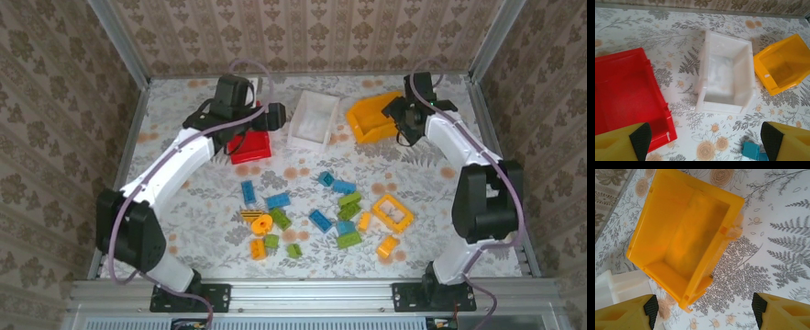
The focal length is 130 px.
* **end effector tip to the red bin near (621, 90) distance:** 10.0 inches
* **EE-frame delta to the blue brick near (751, 151):** right: 4.1 inches / down: 7.7 inches / forward: 4.8 inches
